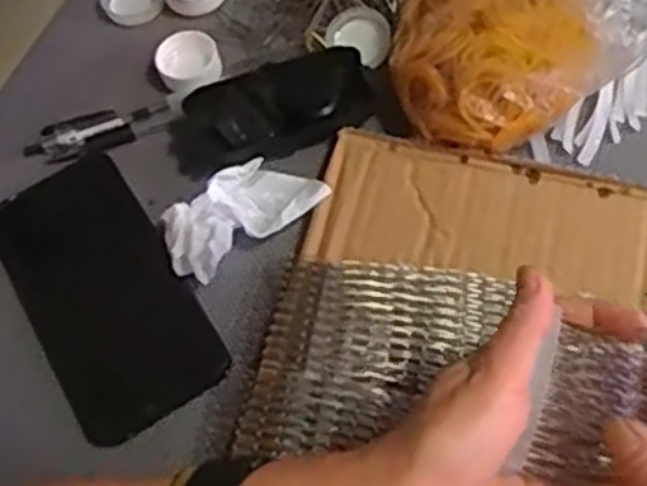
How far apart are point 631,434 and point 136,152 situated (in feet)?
1.119

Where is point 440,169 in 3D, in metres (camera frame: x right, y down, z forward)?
(0.067, -0.042, 0.499)

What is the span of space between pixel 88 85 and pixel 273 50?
12.2 centimetres

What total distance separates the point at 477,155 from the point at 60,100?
26.8cm

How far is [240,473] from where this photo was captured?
1.111ft

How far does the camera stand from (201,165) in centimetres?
52.9

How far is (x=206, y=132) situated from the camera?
53.3 cm

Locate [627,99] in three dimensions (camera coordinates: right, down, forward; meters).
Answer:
(0.183, -0.086, 0.515)

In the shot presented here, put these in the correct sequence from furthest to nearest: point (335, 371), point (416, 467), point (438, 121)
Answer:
point (438, 121) > point (335, 371) > point (416, 467)

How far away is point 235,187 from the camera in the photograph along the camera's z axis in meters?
0.503

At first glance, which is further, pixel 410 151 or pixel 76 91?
pixel 76 91

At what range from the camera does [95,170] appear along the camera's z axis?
538 millimetres

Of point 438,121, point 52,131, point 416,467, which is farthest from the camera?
point 52,131

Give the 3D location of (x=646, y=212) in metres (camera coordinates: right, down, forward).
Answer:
(0.178, -0.017, 0.473)

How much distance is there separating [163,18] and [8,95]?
11.1 centimetres

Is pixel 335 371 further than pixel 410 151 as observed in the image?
No

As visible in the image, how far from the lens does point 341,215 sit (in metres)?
0.491

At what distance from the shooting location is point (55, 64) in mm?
579

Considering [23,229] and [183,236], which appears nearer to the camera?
[183,236]

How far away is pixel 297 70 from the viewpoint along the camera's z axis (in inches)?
20.93

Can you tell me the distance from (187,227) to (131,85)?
14.1cm

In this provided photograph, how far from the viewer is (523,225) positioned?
48.0 cm
